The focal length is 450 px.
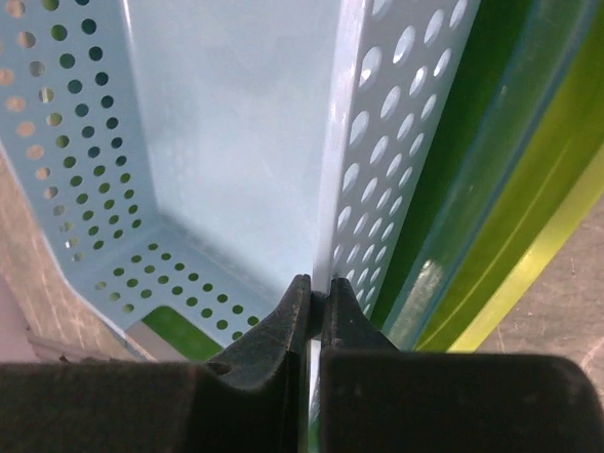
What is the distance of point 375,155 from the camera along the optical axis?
0.12 metres

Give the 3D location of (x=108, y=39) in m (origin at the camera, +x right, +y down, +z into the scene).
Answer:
(-0.100, -0.097, 0.240)

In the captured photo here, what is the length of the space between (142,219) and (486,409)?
312 mm

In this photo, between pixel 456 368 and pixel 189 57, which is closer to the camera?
pixel 456 368

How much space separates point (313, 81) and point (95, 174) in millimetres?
153

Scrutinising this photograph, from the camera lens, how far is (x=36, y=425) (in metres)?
0.03

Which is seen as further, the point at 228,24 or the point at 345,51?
the point at 228,24

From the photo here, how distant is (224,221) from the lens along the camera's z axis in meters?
0.28

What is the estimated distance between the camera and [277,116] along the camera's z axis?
212 mm

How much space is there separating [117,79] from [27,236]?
475 mm

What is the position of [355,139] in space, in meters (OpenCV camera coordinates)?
(0.013, -0.021, 0.108)

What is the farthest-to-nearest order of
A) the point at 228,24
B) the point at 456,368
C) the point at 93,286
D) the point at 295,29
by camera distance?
the point at 93,286, the point at 228,24, the point at 295,29, the point at 456,368

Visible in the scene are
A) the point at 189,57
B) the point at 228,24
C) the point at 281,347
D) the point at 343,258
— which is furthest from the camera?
the point at 189,57

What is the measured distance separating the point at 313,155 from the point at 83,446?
18.7 centimetres

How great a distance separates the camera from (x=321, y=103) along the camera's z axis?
0.628 ft

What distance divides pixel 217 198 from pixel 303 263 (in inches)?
2.65

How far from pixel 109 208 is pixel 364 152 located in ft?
0.73

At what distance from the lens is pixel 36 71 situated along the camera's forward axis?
22.1 cm

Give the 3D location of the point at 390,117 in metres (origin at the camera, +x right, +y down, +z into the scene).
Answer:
(0.024, -0.029, 0.117)

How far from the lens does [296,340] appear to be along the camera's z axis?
9.2 cm

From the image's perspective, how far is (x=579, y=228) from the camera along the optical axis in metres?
0.21

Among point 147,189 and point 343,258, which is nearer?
point 343,258

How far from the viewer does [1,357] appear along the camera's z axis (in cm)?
79.6
